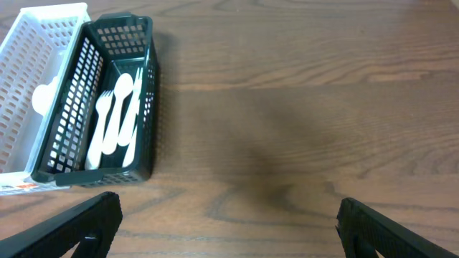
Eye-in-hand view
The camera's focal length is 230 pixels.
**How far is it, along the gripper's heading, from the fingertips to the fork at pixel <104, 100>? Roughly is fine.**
Approx. 317mm.

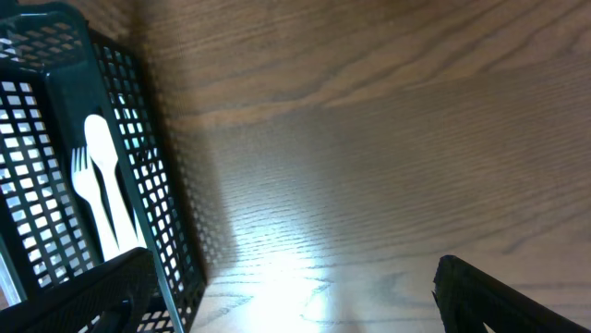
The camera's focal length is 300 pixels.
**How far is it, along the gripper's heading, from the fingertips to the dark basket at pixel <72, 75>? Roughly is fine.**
Approx. 229mm.

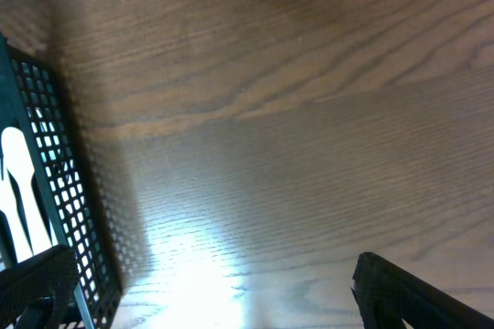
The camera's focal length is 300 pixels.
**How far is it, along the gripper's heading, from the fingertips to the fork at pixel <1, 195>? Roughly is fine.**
Approx. 189mm.

